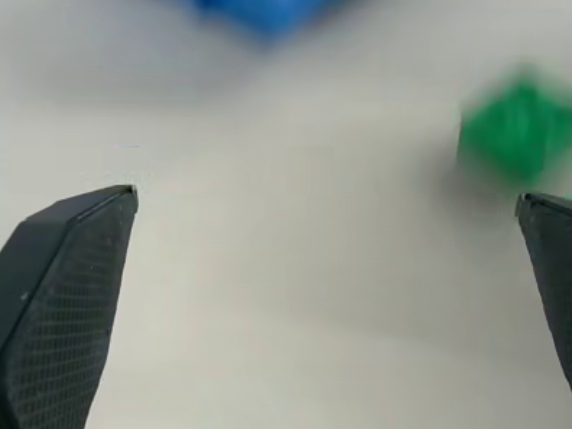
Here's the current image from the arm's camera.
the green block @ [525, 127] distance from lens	18.6 cm
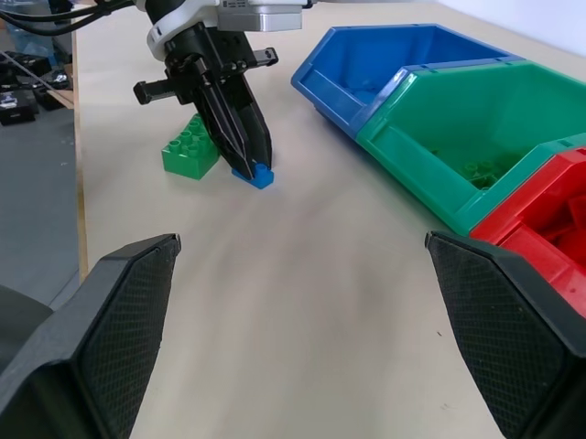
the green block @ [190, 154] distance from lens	25.9 cm
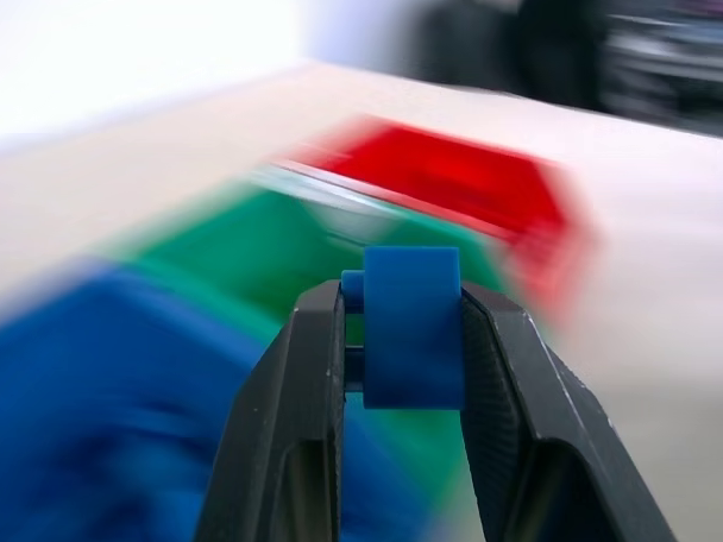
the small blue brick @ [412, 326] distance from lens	8.6 cm
